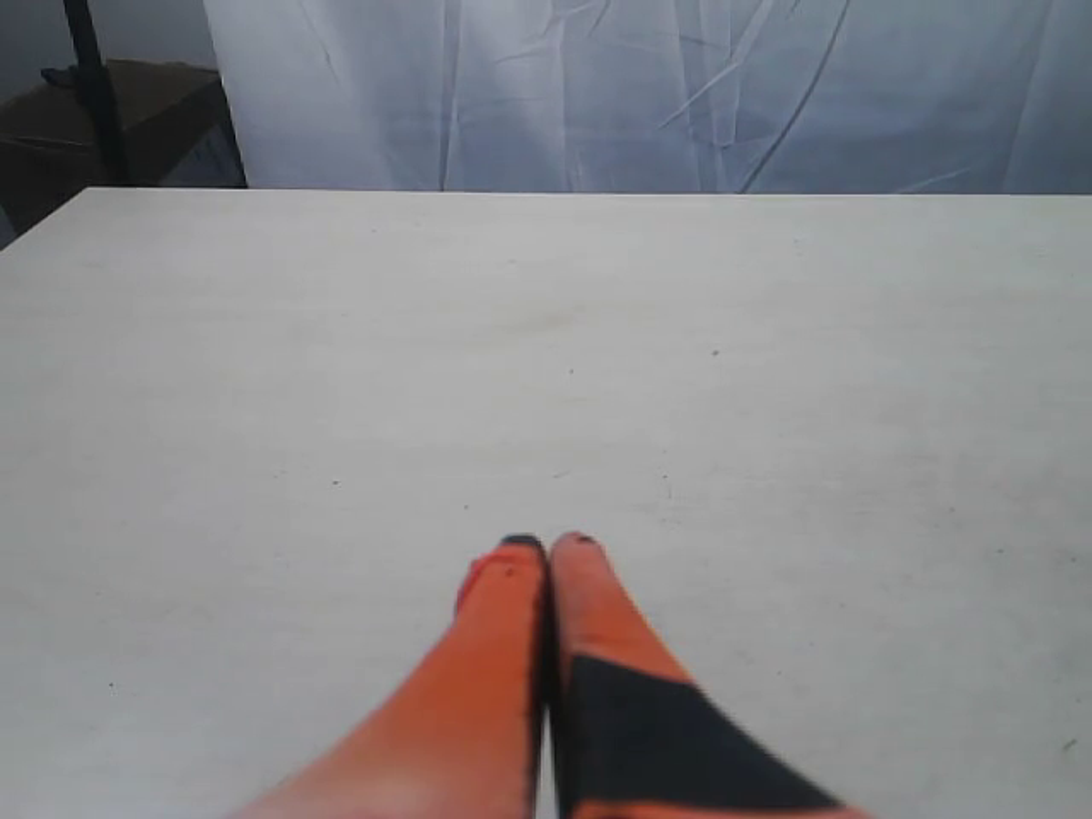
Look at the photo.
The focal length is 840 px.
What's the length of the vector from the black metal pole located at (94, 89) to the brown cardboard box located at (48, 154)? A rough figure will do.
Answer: 9 centimeters.
